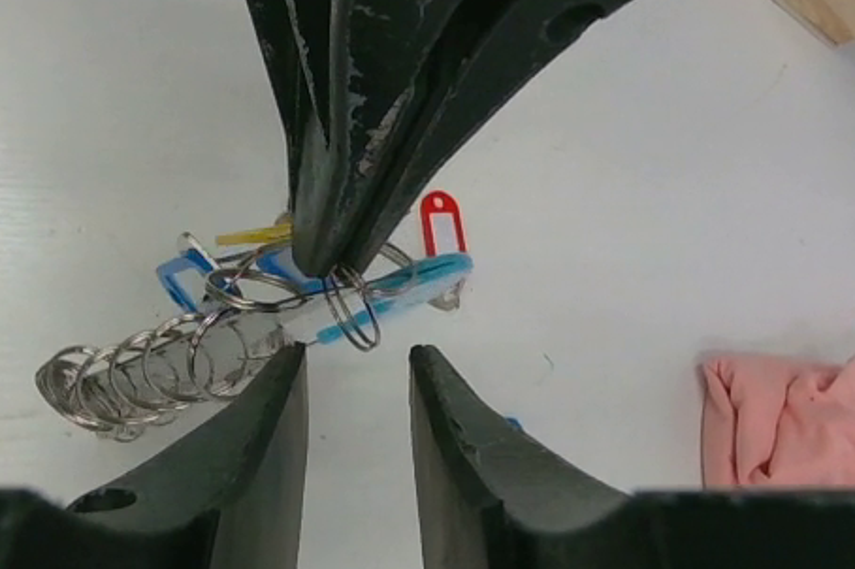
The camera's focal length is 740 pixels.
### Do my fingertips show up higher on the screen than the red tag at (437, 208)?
No.

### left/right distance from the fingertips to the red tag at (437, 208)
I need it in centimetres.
Taken left-right from the claw, the red tag at (437, 208) is located 3.8 cm right.

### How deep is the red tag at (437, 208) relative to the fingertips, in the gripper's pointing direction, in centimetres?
Depth-wise, along the approach, the red tag at (437, 208) lies in front of the fingers by 18.0 cm.

